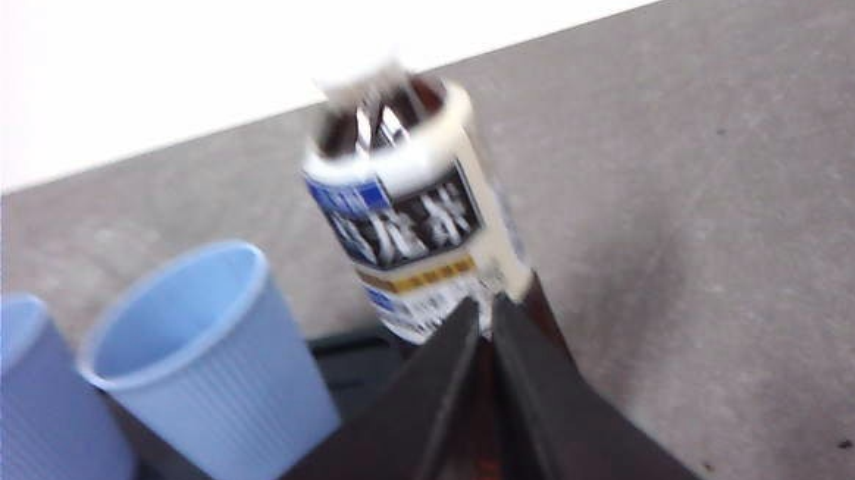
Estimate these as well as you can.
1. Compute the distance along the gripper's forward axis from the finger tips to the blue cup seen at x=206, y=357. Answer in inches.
About 4.3 inches
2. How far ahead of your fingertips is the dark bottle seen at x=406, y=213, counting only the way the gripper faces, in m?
About 0.083 metres
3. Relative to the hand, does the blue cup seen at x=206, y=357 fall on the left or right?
Left
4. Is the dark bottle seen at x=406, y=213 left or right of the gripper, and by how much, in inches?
Left by 1.0 inches
